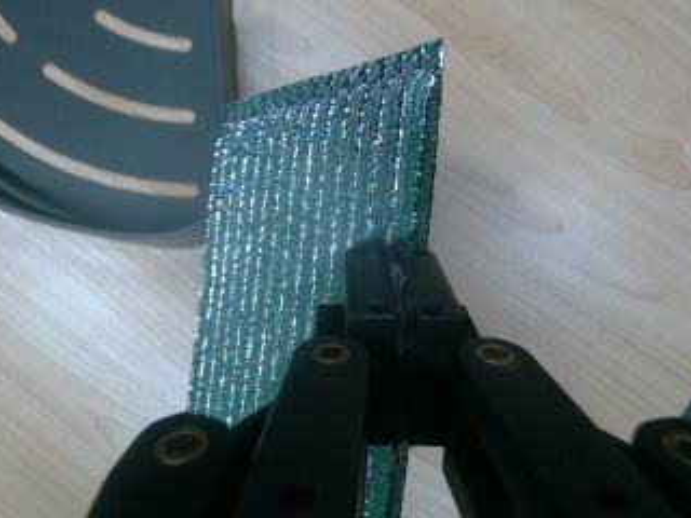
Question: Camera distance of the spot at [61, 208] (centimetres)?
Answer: 24.2 centimetres.

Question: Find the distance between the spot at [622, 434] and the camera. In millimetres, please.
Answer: 246 millimetres.

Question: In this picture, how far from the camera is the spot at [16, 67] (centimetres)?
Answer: 24.7 centimetres.

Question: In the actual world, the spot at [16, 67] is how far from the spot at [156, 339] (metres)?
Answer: 0.165 metres.

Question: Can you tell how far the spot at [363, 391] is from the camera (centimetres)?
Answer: 6.5 centimetres.

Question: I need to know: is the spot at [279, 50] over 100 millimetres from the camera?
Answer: Yes.

